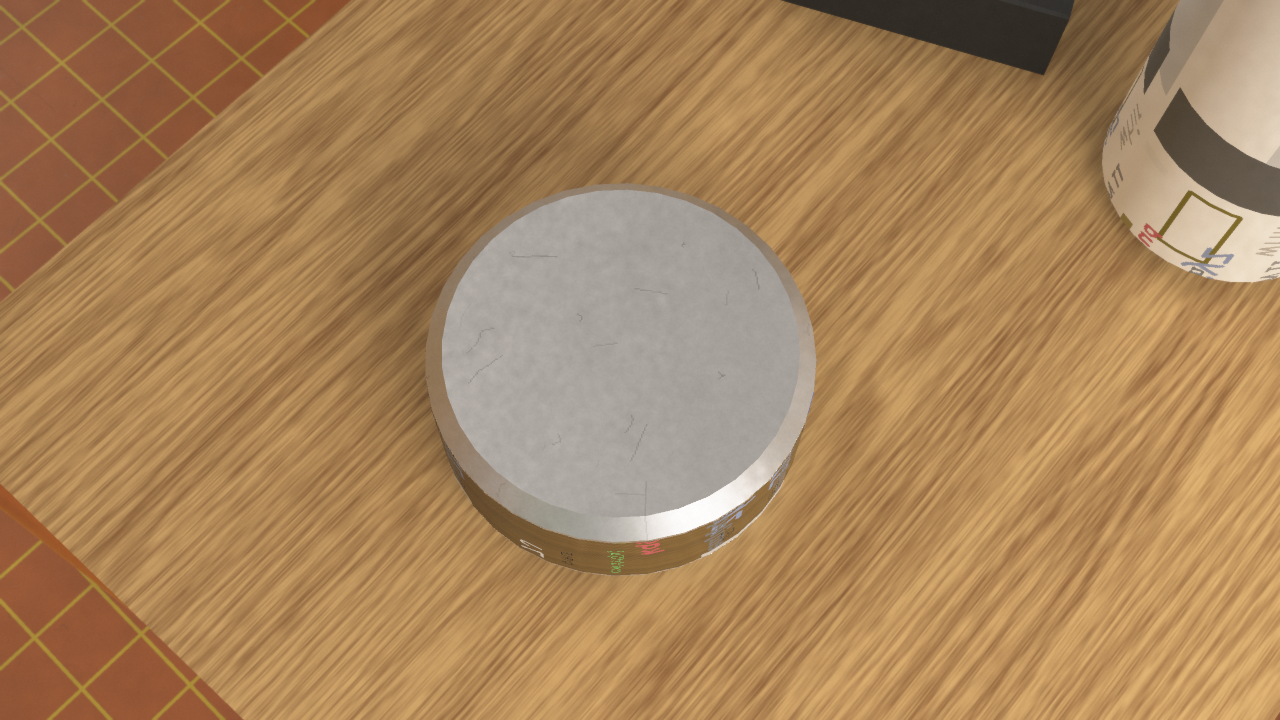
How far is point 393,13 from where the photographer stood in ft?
1.287

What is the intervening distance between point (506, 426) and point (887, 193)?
12.4 cm

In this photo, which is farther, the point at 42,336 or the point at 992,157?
the point at 992,157

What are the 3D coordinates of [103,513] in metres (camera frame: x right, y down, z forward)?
(-0.123, 0.035, 0.337)

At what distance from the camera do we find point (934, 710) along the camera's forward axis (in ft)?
1.053

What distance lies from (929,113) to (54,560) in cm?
58.6

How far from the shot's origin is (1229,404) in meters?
0.350

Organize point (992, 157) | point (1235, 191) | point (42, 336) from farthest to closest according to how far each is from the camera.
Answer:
point (992, 157), point (42, 336), point (1235, 191)

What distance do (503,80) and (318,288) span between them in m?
0.074

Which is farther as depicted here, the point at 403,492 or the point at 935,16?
the point at 935,16

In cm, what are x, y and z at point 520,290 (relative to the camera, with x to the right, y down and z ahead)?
(-2.6, -1.5, 32.1)

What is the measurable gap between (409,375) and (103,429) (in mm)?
72

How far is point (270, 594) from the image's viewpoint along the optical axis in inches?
12.97

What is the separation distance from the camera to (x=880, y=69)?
1.269 ft

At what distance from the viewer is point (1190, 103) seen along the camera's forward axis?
31.8 cm

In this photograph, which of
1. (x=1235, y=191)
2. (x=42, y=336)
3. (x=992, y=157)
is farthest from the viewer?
(x=992, y=157)

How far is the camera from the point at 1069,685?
0.323 m

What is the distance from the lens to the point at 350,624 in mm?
327

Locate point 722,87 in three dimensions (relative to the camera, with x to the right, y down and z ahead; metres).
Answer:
(0.022, -0.071, 0.384)

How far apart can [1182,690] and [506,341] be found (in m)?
0.167

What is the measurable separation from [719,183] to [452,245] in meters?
0.069

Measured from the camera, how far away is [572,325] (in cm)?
31.8
